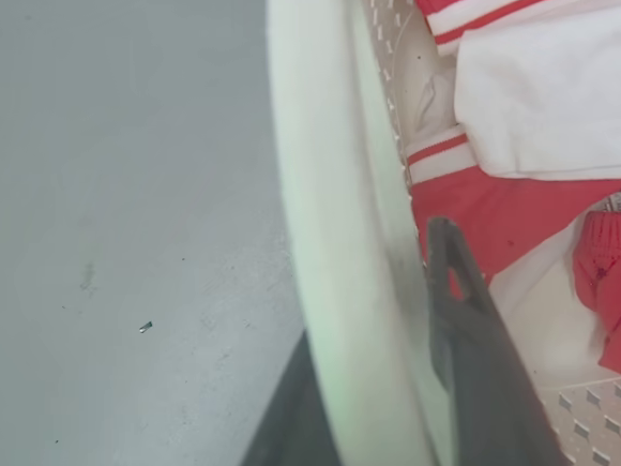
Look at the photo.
Depth of the surface at (185, 318) from the viewer in cm? Format: JSON
Answer:
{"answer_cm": 29.4}
Depth order question: does the surface at (81, 449) come after the surface at (604, 166) going away from the camera? Format: JSON
Answer:
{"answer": true}
What is the distance between the camera and the surface at (465, 203) in cm? Format: JSON
Answer:
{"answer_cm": 21.4}
